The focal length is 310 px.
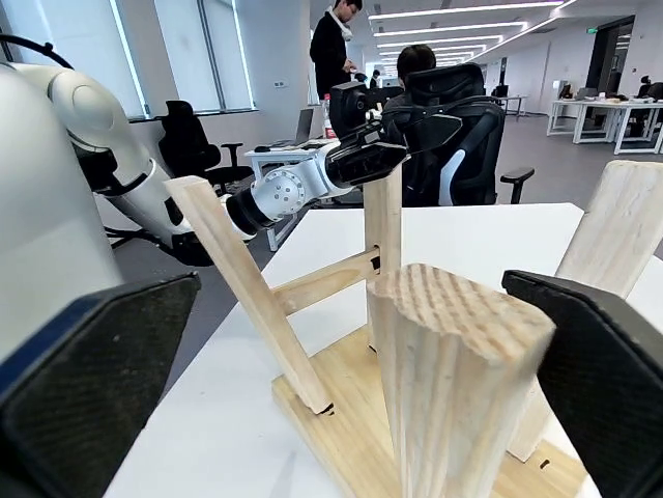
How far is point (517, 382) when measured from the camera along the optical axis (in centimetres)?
6.4

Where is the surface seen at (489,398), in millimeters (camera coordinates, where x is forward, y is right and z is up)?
(65, 29, -28)

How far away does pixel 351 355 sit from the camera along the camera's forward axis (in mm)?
373

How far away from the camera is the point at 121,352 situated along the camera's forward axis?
6.5cm

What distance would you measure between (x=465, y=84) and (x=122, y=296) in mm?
1339

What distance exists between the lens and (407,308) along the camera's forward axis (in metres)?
0.07

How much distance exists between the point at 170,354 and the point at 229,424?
28.5 centimetres

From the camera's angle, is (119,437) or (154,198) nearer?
(119,437)

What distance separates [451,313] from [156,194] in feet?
1.40

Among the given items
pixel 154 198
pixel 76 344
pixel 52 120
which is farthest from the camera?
pixel 154 198

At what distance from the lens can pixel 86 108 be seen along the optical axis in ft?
1.00

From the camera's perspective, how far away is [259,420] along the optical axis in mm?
321

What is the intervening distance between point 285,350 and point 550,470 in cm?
23.1

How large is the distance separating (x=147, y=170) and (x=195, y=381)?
0.851ft

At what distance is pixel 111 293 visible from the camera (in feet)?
0.22

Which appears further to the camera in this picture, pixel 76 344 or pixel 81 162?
pixel 81 162

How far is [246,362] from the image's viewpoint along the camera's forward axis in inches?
15.47

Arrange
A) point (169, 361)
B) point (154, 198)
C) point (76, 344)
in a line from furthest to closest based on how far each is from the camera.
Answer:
point (154, 198), point (169, 361), point (76, 344)

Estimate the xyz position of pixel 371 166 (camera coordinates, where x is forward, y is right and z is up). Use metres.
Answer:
(0.292, 0.024, 0.089)

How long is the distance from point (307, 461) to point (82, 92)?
404mm

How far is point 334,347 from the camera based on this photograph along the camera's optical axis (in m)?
0.38

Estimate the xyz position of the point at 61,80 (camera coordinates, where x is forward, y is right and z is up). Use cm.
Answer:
(28.8, -26.4, 16.9)

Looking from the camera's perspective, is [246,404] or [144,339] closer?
[144,339]
